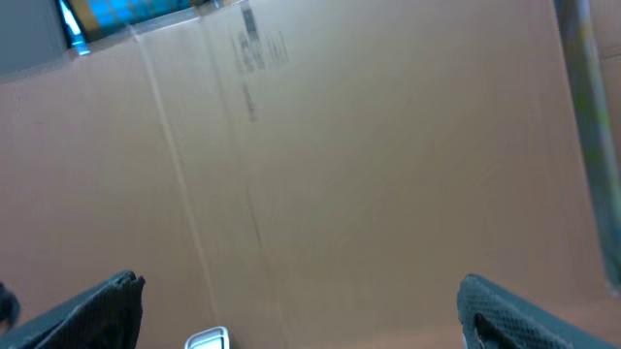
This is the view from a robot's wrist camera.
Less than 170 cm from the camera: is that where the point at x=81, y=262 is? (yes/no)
Yes.

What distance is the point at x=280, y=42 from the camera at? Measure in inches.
25.2 in from the camera.

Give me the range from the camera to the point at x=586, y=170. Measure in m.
It's roughly 0.599 m from the lens.

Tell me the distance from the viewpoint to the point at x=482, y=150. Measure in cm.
61.6 cm, roughly.

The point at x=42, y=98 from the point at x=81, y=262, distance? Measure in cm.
approx 38.4 cm

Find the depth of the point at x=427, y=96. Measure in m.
It's about 0.618 m away.

